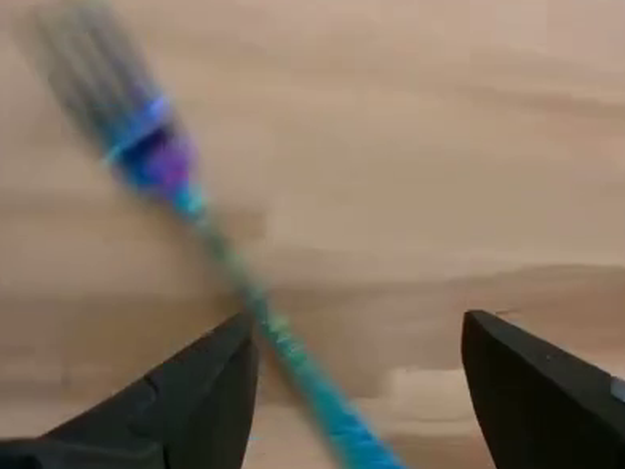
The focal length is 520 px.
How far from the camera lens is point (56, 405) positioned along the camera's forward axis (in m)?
0.173

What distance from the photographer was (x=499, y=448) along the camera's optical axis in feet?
0.287

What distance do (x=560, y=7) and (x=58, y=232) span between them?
0.232m

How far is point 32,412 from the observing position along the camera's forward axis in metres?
0.171

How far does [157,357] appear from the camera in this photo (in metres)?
0.183

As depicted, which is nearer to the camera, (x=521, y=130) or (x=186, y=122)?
(x=186, y=122)

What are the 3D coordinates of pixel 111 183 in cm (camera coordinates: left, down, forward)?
(7.0, -1.8, 18.1)

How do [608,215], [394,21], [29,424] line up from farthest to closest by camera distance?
[608,215] → [394,21] → [29,424]

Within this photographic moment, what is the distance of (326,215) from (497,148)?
0.083m

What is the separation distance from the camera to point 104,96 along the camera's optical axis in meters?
0.182

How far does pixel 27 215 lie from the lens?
0.174m

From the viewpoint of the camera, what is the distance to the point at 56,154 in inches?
6.97

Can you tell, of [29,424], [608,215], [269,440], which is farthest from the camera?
[608,215]

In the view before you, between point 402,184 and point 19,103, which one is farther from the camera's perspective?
point 402,184

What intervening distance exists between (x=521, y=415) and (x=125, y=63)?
169 mm

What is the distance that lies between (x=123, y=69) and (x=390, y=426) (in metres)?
0.168

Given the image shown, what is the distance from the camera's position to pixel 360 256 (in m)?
0.204

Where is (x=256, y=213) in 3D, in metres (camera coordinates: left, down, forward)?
(0.021, -0.008, 0.194)

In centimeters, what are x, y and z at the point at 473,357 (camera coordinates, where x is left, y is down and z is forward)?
(-3.2, 2.4, 10.0)

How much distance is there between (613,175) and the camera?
0.238 meters

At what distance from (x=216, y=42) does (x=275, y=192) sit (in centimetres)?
6.0

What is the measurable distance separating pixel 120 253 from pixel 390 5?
0.144 metres

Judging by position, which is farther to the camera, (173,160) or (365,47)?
(365,47)
